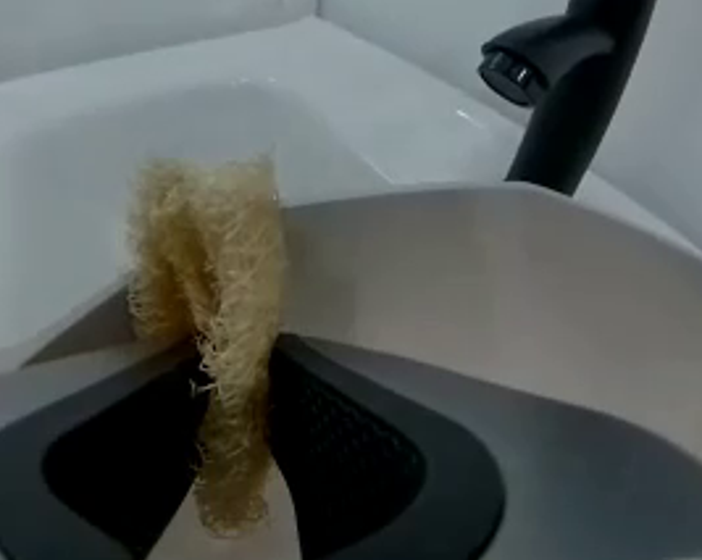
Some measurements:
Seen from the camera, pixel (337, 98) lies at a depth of 12 inches.
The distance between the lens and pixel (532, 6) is 10 inches.
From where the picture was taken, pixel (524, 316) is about 7 inches away.
